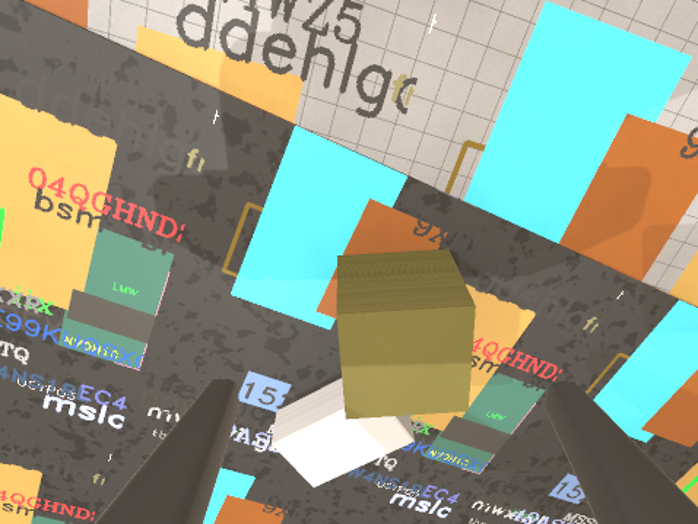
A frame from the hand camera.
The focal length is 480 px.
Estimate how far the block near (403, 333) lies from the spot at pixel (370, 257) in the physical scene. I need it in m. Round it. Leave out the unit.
0.04

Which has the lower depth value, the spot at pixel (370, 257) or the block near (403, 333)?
block near (403, 333)

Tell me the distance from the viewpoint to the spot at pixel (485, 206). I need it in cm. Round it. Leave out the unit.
19

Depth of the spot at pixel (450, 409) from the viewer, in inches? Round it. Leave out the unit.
7

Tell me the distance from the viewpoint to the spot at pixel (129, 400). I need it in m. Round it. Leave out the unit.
0.22

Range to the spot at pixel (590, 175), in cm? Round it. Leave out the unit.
18

